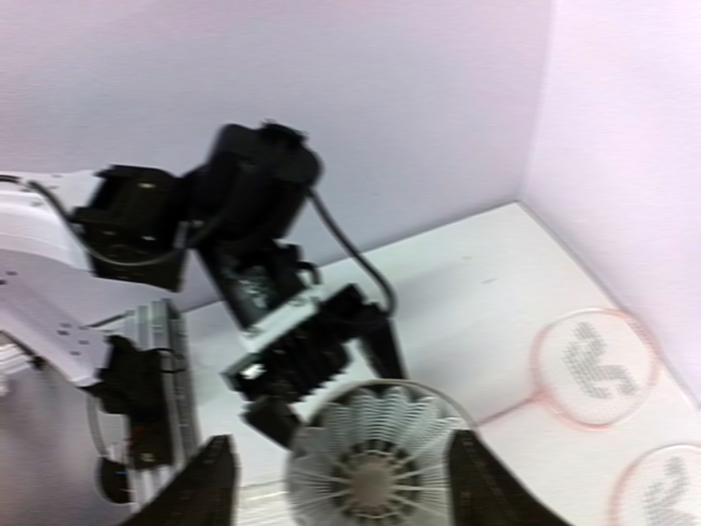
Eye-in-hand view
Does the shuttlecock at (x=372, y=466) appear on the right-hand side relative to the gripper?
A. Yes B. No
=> A
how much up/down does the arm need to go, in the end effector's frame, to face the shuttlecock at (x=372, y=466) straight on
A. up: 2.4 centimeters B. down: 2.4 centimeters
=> B
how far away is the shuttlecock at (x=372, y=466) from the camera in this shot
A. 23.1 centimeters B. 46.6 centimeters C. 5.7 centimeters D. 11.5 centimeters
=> D
